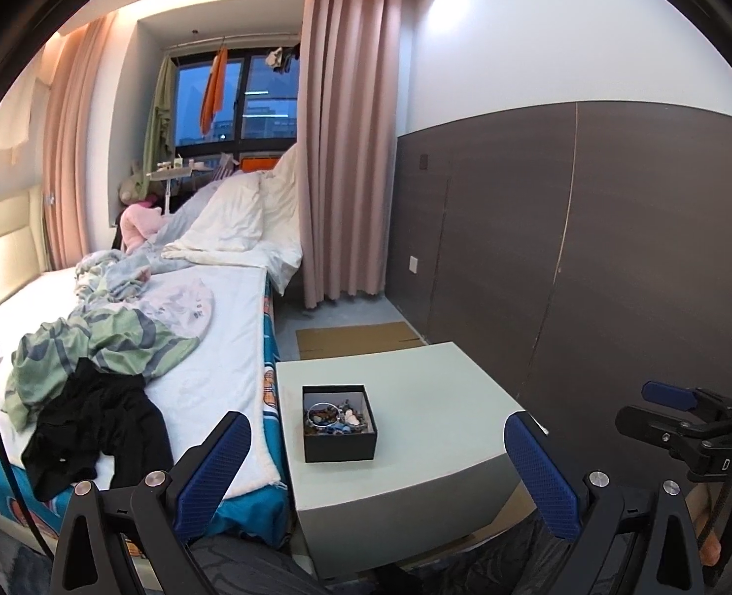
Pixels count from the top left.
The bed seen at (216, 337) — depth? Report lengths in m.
0.708 meters
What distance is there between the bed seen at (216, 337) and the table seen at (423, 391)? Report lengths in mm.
524 millimeters
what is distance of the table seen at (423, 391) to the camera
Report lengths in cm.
57.1 centimeters
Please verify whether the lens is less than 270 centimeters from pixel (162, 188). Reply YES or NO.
YES
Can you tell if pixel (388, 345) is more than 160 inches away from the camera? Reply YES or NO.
NO
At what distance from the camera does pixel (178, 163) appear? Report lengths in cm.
169.7 centimeters
